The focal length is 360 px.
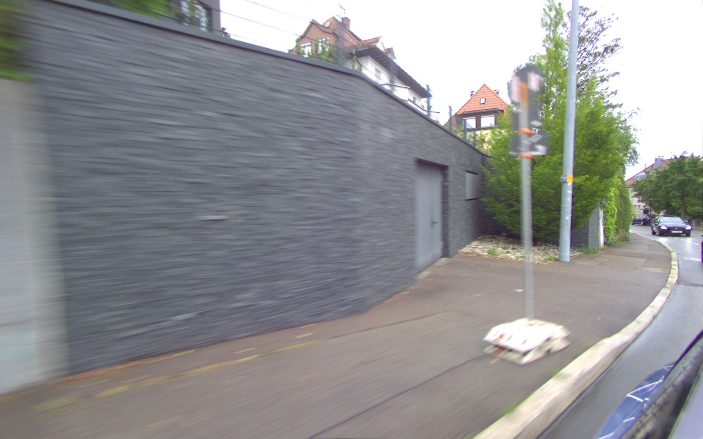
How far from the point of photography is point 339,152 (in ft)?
14.5

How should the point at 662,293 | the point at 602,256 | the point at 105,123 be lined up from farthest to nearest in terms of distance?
the point at 602,256 > the point at 662,293 > the point at 105,123

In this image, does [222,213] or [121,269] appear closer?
[121,269]

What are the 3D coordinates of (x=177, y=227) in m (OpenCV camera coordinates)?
(-1.53, 0.11, 3.28)

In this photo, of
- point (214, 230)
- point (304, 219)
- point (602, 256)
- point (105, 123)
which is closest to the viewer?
point (105, 123)

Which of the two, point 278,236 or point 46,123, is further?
point 278,236

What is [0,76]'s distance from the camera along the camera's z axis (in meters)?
2.65

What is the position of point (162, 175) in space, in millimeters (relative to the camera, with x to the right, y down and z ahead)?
(-1620, -340, 3190)

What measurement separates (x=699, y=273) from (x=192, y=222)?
40.4 feet

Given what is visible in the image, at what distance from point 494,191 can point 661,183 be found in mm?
49218

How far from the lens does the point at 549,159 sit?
11.5 m

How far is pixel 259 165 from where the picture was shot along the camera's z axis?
375cm

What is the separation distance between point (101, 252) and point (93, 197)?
43 cm

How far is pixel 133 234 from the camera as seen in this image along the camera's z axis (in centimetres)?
305

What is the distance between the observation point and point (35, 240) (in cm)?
267

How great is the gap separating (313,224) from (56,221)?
232 centimetres

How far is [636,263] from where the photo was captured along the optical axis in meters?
10.5

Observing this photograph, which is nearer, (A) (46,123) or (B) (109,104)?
(A) (46,123)

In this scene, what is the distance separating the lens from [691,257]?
13.2m

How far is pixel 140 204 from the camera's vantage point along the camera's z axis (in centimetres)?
307

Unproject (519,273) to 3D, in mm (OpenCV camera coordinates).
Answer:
(3752, 1214, 7925)

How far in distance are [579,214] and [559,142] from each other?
2.32m

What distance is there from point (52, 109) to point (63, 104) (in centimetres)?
9
